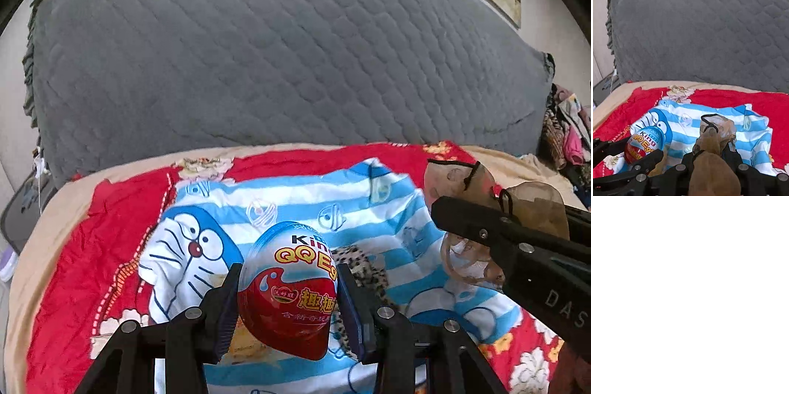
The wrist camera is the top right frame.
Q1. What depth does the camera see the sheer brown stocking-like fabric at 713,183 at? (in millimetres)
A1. 58 millimetres

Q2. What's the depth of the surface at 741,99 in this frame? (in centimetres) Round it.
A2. 37 centimetres

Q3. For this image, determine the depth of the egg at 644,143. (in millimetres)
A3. 152 millimetres

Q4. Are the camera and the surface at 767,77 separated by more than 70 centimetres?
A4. no

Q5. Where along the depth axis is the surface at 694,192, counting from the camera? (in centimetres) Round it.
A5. 6 centimetres

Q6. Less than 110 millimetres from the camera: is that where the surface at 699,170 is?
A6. yes

